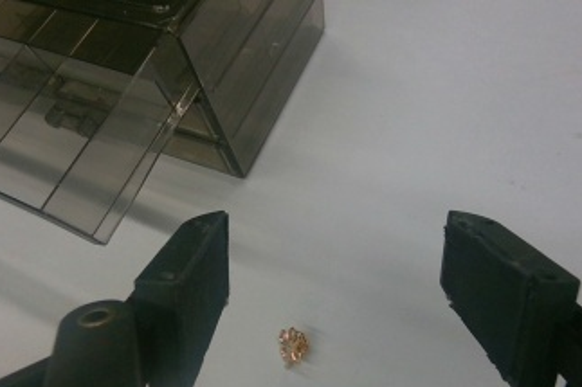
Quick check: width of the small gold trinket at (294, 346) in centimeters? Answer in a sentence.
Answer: I'd put it at 1.4 cm.
